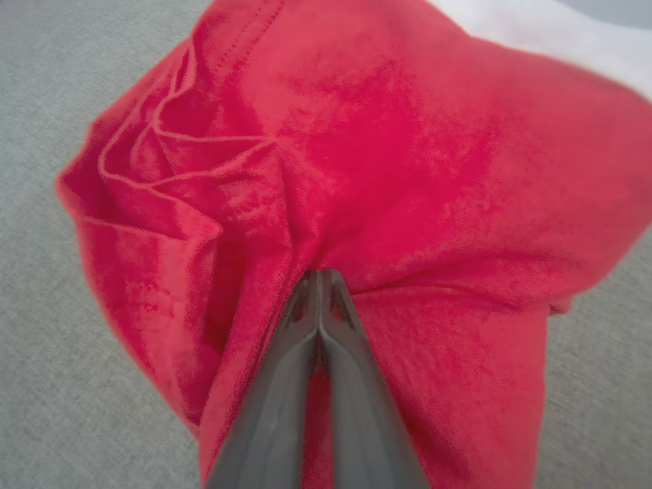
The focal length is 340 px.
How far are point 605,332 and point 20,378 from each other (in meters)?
0.211

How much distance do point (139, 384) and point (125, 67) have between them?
0.170 metres

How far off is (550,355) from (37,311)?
19.1 centimetres

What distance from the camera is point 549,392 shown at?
0.100 meters

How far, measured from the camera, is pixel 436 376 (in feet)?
0.337

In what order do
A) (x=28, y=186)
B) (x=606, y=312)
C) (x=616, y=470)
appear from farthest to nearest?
(x=28, y=186), (x=606, y=312), (x=616, y=470)

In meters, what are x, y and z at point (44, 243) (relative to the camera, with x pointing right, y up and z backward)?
(-0.121, 0.001, -0.142)

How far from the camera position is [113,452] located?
10.6 centimetres

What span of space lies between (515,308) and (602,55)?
0.502 ft

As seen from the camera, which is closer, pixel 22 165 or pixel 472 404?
pixel 472 404

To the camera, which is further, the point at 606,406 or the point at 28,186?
the point at 28,186

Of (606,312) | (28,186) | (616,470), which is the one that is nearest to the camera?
(616,470)

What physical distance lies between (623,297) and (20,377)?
223 millimetres

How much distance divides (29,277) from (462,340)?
0.566ft

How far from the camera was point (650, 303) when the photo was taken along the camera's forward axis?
0.109m

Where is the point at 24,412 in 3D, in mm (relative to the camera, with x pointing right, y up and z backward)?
(-111, -62, -115)

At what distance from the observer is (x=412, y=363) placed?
10.5 centimetres

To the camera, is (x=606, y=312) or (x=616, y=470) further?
(x=606, y=312)

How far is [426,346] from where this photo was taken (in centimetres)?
10.8

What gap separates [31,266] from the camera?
5.45 inches

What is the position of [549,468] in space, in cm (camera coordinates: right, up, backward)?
(6.7, -6.7, -9.1)

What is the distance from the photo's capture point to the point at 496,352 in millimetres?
105

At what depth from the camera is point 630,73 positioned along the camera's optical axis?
16.5cm
